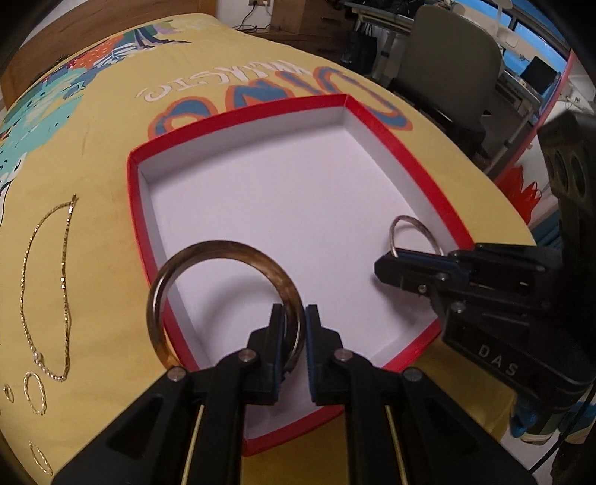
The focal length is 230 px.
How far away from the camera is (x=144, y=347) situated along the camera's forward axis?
0.105 meters

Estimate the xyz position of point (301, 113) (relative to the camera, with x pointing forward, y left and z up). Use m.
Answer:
(0.182, -0.006, 0.125)

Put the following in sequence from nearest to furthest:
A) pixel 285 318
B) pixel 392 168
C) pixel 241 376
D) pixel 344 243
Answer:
1. pixel 241 376
2. pixel 285 318
3. pixel 344 243
4. pixel 392 168

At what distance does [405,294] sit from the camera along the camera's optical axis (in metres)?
0.151

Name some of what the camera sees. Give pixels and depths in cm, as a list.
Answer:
- red-rimmed box [405, 163]: 17.0 cm

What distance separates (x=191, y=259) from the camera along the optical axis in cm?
9.9

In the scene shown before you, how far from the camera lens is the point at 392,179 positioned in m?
0.191

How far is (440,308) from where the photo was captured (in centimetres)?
8.5

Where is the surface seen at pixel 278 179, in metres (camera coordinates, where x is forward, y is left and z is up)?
(0.177, 0.013, 0.057)

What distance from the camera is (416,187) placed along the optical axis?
17.1 cm

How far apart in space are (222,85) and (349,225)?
0.264 meters

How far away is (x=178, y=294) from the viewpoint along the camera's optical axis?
124 mm

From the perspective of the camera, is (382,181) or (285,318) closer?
(285,318)

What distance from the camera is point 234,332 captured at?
0.401ft

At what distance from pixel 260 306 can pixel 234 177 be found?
10.2 cm

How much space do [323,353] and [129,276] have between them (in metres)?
0.127

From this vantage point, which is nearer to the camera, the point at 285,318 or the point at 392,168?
the point at 285,318

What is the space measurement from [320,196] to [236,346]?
0.410 feet
